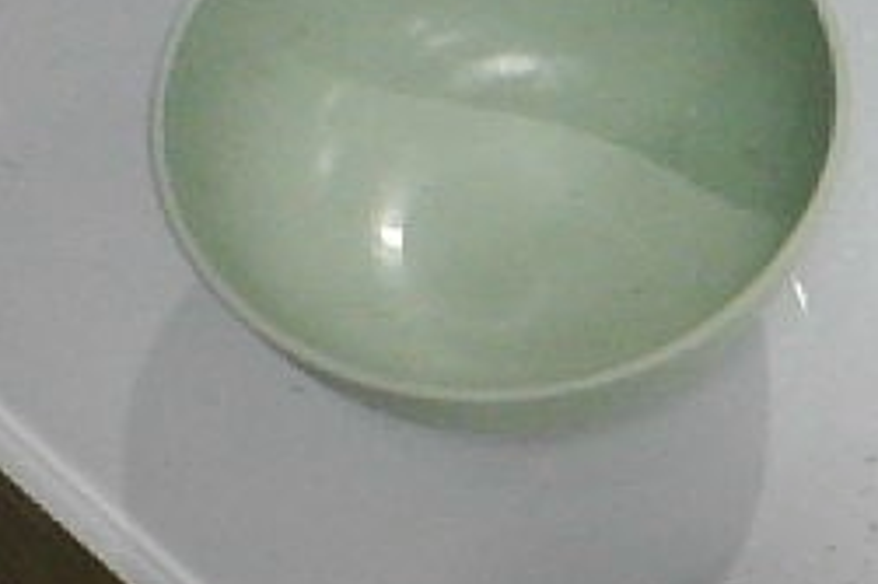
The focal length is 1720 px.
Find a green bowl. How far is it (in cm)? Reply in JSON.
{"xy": [494, 110], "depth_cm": 37.9}
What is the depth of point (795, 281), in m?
0.380
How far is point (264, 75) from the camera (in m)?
0.354
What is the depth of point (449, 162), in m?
0.375
